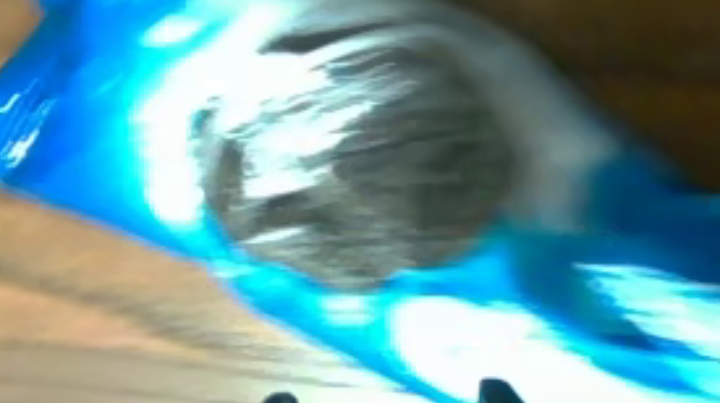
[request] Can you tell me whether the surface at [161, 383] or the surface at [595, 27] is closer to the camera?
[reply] surface at [595, 27]
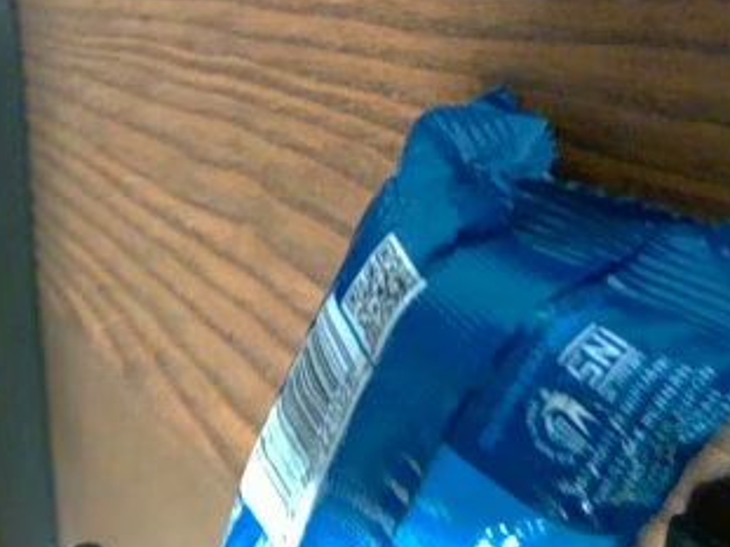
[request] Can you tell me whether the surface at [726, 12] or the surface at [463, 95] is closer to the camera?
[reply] surface at [726, 12]
